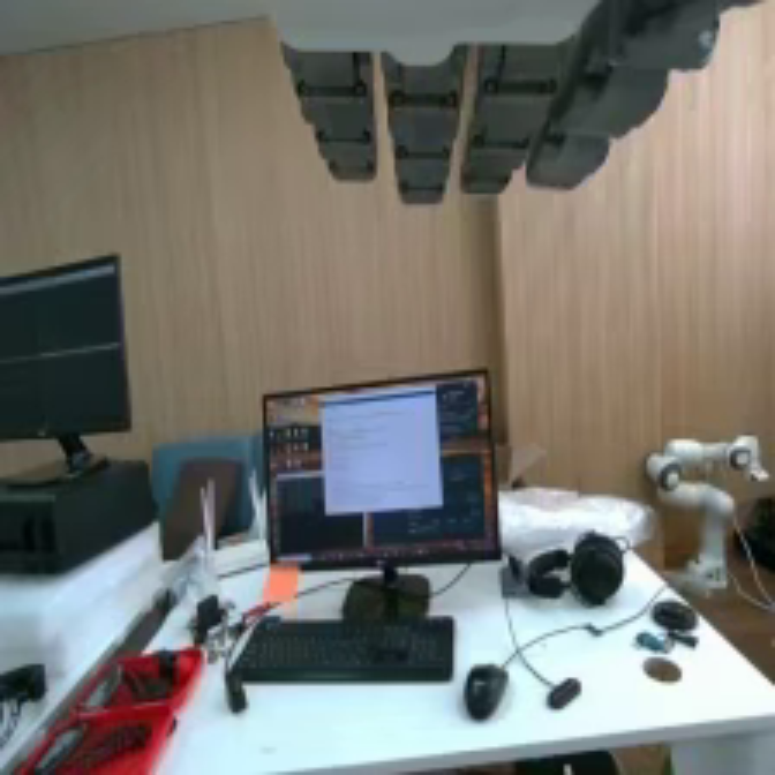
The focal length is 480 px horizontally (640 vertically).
**Question:** What would the monitor at [389, 479] measure tip to tip in centimetres?
**Answer:** The longest visible dimension of the monitor at [389, 479] is 52.7 cm.

**Question:** How far is the monitor at [389, 479] from where the picture was taken in centimetres?
**Answer:** The monitor at [389, 479] appears at a camera distance of 107.6 cm.

